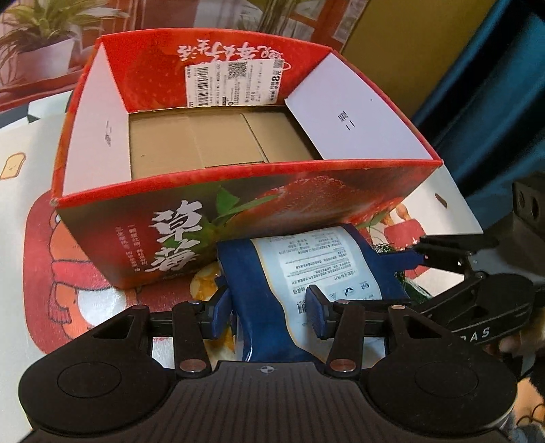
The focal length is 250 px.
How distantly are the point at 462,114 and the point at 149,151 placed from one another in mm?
711

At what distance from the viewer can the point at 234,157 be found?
0.283 metres

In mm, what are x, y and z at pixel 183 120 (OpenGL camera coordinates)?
(-104, 135, -287)

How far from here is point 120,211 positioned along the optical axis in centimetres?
9.9

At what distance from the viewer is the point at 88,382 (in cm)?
4.3

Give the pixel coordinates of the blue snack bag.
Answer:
(307,273)

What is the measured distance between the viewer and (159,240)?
135 mm

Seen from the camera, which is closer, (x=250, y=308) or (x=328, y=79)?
(x=250, y=308)

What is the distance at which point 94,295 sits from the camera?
0.170 m

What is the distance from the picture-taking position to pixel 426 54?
45.8 cm

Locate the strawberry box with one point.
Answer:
(238, 218)

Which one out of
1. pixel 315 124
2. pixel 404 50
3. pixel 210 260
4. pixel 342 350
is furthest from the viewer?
pixel 404 50

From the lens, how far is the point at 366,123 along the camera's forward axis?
0.835 feet

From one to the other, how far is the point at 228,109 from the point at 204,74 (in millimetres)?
71

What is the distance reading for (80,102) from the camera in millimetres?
113

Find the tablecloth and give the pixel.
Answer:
(20, 218)

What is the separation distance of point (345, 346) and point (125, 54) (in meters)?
0.303

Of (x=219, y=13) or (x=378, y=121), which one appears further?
(x=219, y=13)

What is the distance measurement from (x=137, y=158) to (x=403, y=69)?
0.681 meters

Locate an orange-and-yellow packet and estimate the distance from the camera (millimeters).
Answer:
(204,283), 177 millimeters

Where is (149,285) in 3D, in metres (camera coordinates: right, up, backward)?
(-0.096, -0.046, -0.190)
